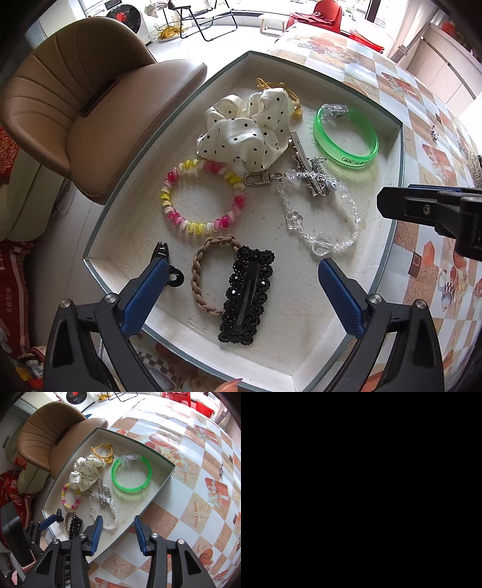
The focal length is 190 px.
(1) Which is farther from the spot the photo was taken from, the silver clip @ [304, 160] or the black beaded clip @ [247, 296]?
Solution: the silver clip
(2) I'm checking: the surface at [236, 102] further than 35 cm from the camera? Reply YES or NO.
Solution: NO
(3) Compared with the surface at [278, 208], is the dotted scrunchie @ [247, 130] closer to the camera? Reply YES or NO.
Solution: YES
